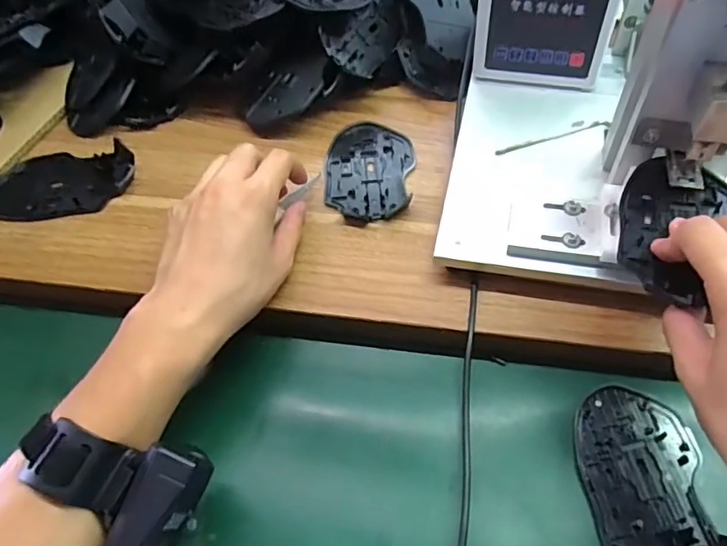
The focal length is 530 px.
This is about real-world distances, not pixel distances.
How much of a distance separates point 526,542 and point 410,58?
417 mm

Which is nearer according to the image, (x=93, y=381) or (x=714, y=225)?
(x=714, y=225)

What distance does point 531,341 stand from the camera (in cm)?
34.9

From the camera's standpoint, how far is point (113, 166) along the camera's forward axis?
1.525ft

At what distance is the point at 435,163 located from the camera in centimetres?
44.8

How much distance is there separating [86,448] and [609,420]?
0.31 m

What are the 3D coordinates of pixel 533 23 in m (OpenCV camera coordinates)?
(0.138, -0.201, 0.424)

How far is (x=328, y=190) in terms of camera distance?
0.44 m

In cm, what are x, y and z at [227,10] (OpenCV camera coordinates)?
(-11.3, -22.1, 46.7)

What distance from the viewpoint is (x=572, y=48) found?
1.409 ft

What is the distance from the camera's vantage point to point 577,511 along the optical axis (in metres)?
0.30

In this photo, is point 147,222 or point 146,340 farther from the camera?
point 147,222

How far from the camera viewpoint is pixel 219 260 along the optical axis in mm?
336

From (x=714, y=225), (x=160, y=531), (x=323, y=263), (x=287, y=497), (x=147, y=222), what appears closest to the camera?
(x=714, y=225)

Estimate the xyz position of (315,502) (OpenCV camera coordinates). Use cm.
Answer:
(-2.9, 14.1, 32.1)

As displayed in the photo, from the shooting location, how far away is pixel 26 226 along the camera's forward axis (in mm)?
441

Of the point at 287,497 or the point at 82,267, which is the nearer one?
the point at 287,497

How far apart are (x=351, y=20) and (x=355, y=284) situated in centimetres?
25.8

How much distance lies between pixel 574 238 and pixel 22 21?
1.740 feet

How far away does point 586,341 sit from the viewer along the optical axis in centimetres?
34.0

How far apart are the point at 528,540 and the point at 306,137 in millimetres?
362

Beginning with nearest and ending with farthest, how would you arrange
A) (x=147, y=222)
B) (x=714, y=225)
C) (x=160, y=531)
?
(x=714, y=225)
(x=160, y=531)
(x=147, y=222)

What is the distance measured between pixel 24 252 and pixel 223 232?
186 mm
